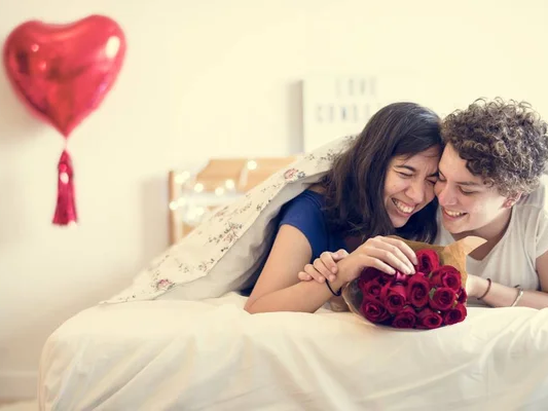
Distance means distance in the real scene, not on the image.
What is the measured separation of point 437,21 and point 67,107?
155 cm

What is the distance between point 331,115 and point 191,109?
0.59m

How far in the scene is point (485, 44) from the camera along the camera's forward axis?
267cm

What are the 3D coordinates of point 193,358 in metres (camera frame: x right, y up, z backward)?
(-0.15, -0.28, -1.18)

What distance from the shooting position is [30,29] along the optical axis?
254 cm

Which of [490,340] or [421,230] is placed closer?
[490,340]

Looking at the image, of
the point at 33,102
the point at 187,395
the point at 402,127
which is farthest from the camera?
the point at 33,102

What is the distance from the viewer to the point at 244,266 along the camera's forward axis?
1709 millimetres

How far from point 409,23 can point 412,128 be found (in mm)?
1236

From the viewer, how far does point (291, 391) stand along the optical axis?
1182 millimetres

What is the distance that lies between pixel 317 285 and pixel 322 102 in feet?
4.59

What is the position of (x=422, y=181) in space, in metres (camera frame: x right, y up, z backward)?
(0.37, 0.06, -1.59)

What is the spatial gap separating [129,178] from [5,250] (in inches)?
24.0

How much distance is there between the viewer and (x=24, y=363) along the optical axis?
2776 mm

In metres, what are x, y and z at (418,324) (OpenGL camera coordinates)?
(0.26, -0.22, -1.17)

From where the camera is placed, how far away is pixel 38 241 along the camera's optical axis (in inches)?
108

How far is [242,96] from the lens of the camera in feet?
8.90

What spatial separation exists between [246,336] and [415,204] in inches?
25.2

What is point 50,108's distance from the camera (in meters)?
2.53

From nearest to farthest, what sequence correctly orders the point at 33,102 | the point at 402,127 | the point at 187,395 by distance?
the point at 187,395
the point at 402,127
the point at 33,102

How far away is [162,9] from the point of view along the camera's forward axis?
2707 mm

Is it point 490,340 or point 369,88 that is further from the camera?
point 369,88

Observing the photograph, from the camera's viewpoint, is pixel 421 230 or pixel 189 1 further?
pixel 189 1
